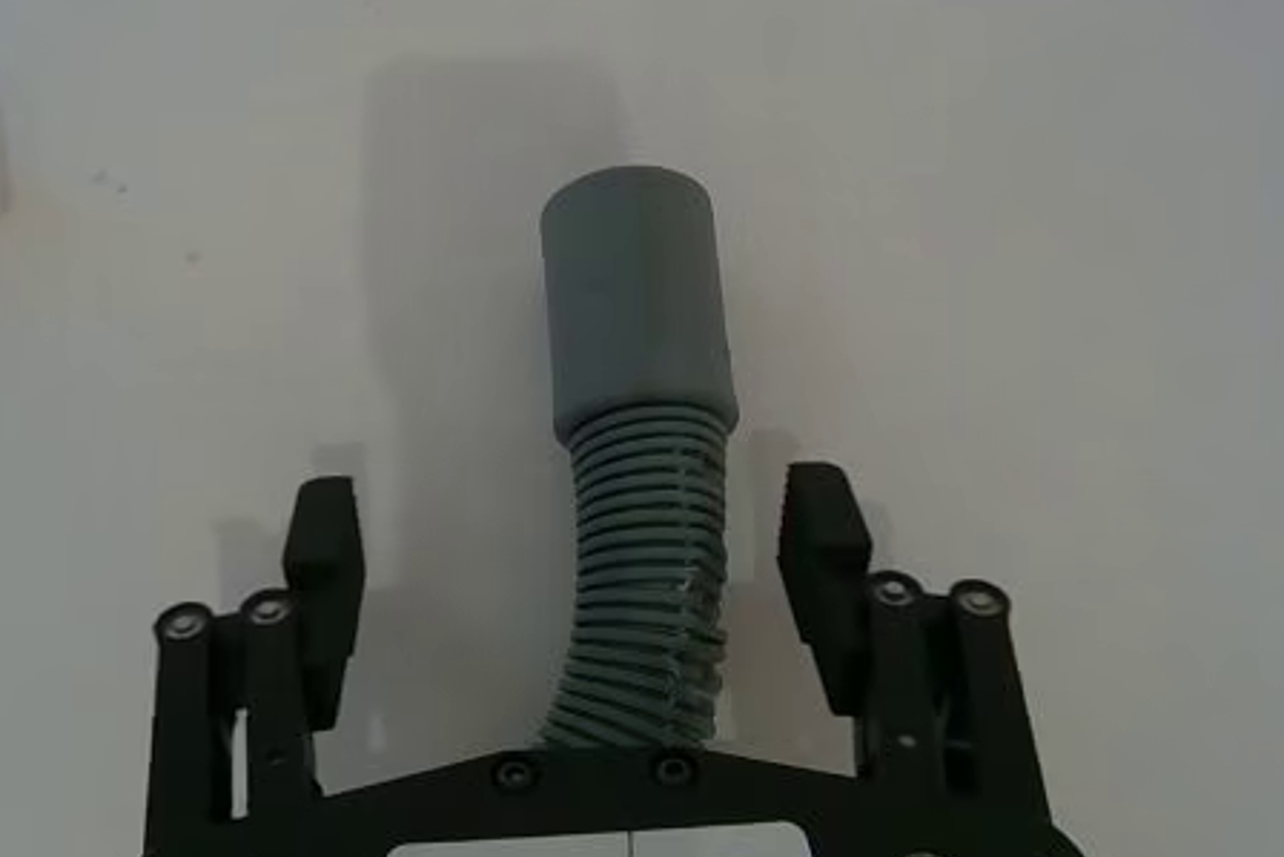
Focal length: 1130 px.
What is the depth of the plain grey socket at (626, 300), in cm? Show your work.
Physical span ≈ 2.7 cm
Edges: (548, 306), (719, 294)
Apparent span = √((719 - 548)² + (306 - 294)²) = 171 px
Depth = focal length × physical span / apparent span = 1130 × 2.7 / 171 = 17.8 cm
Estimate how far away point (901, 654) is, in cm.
14.5
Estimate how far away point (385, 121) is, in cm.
22.3
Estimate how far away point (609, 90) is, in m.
0.225
